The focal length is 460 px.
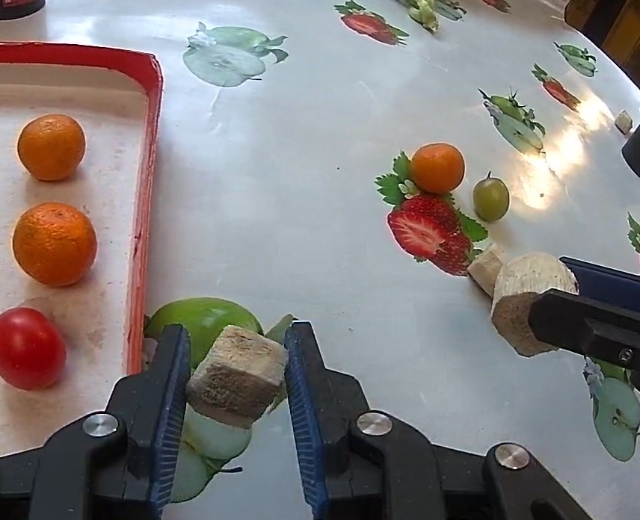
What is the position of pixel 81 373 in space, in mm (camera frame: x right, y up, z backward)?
(-92, -47, -160)

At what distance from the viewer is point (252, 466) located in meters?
0.17

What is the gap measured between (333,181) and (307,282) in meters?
0.07

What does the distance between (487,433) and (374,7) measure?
0.44 metres

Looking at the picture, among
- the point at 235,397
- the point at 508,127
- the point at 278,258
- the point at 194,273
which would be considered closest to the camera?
the point at 235,397

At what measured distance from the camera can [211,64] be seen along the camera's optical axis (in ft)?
0.99

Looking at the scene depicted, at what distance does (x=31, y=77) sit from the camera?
0.756 feet

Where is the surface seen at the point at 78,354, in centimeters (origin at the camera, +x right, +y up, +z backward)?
(-9.4, -4.0, -16.4)

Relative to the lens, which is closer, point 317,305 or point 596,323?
point 596,323

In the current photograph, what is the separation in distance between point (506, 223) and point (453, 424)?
6.06 inches

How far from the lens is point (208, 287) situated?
0.671ft

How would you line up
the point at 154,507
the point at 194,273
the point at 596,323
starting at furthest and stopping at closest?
the point at 194,273 > the point at 596,323 > the point at 154,507

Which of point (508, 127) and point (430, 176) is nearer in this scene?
point (430, 176)

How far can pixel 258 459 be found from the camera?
0.17 m

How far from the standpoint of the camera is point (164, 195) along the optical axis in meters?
0.23

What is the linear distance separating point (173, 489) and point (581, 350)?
153 mm

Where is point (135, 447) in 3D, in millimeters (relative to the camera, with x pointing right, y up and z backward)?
(-31, -34, -73)

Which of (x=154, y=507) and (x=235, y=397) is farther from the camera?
(x=235, y=397)

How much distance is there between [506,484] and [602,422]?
9.00 inches

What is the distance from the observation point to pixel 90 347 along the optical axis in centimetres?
16.7

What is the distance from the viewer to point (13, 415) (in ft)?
0.46

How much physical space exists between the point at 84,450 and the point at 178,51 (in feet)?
1.00

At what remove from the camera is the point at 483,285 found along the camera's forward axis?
251mm
